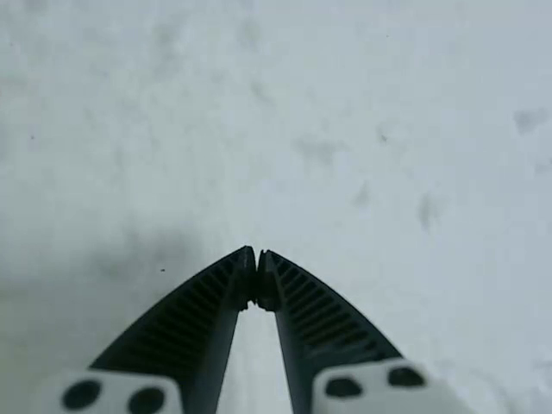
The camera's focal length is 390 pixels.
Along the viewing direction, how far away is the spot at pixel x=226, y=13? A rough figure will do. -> 148 millimetres.
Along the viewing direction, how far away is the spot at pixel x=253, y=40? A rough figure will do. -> 150 millimetres.
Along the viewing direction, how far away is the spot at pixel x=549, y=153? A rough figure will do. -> 192 millimetres.
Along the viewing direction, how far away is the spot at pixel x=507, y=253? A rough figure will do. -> 175 millimetres.
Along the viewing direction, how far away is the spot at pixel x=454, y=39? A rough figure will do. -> 184 millimetres.
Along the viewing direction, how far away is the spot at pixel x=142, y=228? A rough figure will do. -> 127 millimetres.
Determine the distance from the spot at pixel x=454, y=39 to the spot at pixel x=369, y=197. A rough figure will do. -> 92 millimetres.
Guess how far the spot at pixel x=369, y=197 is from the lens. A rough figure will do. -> 156 millimetres.
